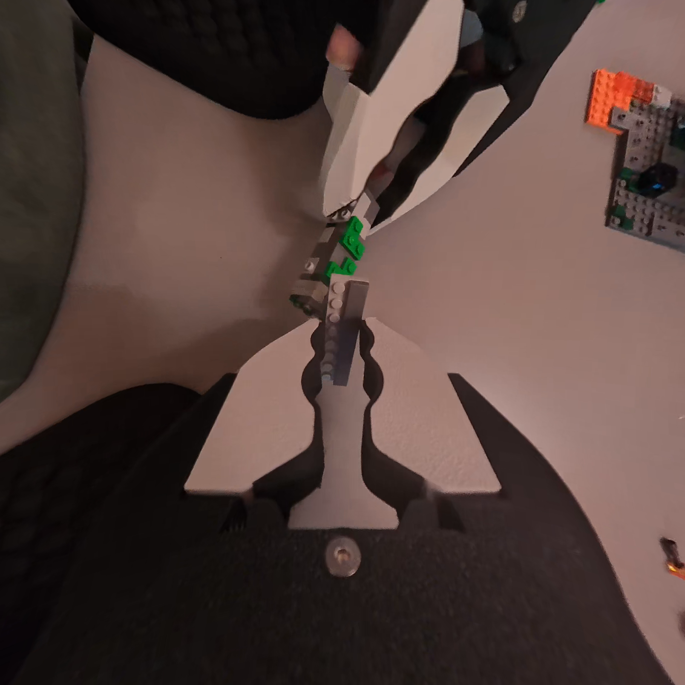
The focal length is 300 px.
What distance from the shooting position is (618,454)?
0.722 ft

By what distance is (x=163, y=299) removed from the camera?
19.3 cm

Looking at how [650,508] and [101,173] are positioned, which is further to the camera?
[650,508]

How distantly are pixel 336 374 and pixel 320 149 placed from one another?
0.164m

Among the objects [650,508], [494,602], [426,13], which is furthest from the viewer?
[650,508]

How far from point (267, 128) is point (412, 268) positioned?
141 mm

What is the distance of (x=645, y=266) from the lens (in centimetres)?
23.8

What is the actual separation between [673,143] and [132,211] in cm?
41.1

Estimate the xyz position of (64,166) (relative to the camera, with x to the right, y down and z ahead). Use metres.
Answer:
(-0.160, -0.102, 0.175)

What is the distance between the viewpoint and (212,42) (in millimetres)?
193

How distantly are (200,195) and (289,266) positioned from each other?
75mm

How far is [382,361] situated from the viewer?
0.100m

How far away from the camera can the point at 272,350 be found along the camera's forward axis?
105 mm

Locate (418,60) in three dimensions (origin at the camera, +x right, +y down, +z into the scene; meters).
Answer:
(0.029, -0.108, 0.116)

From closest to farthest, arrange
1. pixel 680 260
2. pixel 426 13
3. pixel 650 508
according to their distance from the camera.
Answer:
pixel 426 13
pixel 650 508
pixel 680 260

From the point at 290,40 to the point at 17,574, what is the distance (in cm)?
34.3

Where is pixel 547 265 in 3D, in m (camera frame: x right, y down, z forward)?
(0.153, -0.057, 0.228)

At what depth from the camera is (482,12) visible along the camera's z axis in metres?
0.123

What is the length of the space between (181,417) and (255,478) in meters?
0.128

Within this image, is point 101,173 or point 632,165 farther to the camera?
point 632,165

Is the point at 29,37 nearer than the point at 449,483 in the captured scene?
No

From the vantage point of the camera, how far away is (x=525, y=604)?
0.044 m

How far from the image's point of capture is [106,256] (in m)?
0.191
